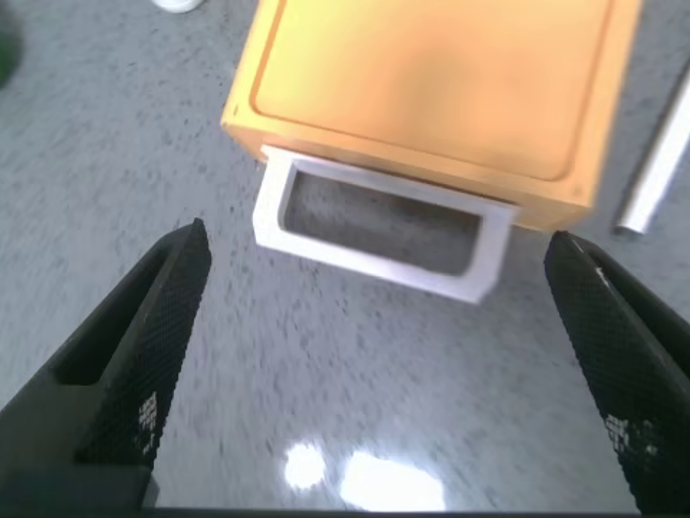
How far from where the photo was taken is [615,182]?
0.296 meters

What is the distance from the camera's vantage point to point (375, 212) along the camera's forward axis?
1.030ft

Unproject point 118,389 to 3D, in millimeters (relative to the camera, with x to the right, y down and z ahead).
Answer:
(-37, 21, 75)

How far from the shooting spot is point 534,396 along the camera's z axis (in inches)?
11.35

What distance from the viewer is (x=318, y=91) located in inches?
9.82

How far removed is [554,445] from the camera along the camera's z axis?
28.3cm

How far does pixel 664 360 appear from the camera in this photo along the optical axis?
0.262 ft

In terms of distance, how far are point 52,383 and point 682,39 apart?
1.256 ft

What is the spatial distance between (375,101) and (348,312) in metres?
0.135

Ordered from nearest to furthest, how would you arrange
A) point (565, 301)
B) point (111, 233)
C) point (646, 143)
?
point (565, 301), point (646, 143), point (111, 233)

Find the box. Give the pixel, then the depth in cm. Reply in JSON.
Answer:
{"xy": [439, 79], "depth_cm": 24.3}

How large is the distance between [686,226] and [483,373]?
154 mm

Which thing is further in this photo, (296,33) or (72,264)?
(72,264)

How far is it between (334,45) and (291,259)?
13.6 cm

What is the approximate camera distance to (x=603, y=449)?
0.280 metres

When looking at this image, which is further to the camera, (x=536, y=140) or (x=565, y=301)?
(x=536, y=140)

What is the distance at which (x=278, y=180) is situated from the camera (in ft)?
0.916

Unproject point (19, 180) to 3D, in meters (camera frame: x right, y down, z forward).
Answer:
(-0.249, -0.060, 0.353)
